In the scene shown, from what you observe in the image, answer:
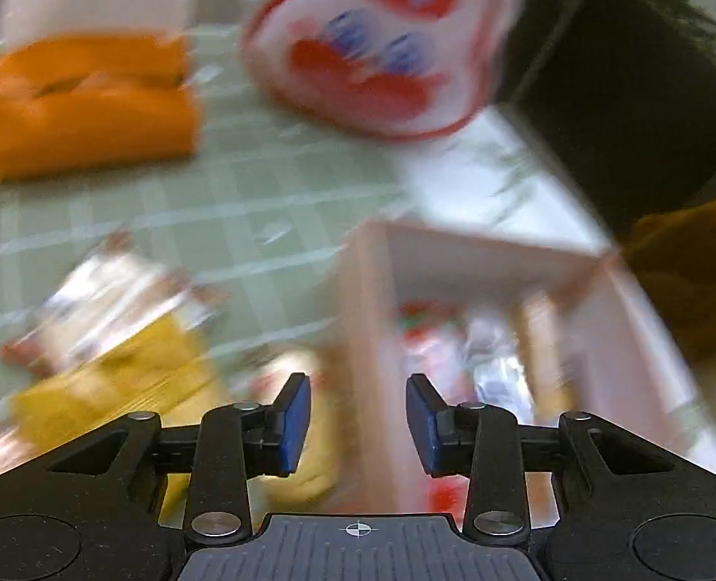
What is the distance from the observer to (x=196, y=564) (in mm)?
52

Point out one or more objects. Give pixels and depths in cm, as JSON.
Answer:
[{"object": "red-and-white rabbit bag", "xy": [384, 13], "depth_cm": 30.7}, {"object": "orange tissue box", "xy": [89, 109], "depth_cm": 24.6}, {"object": "green checked cloth", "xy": [228, 217], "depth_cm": 29.7}]

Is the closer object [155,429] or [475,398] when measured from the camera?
[155,429]

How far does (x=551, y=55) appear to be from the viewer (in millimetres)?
1913

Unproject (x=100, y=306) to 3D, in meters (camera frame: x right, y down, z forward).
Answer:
(-0.129, 0.009, 0.217)

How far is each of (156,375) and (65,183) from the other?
16.7cm

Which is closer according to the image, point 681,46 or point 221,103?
point 221,103

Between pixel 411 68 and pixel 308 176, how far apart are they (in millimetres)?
118

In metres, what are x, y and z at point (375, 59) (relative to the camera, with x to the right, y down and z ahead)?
(0.013, -0.175, 0.334)

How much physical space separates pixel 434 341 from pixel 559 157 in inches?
80.81

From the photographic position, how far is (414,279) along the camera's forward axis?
0.288m

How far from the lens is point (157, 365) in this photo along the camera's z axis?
0.644ft

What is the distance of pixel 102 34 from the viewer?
0.237 m

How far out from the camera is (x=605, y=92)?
1.728 metres

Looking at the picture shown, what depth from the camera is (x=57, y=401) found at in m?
0.164

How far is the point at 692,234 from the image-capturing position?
0.570 m

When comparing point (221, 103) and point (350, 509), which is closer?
point (350, 509)

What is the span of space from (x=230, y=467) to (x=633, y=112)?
208.0 centimetres
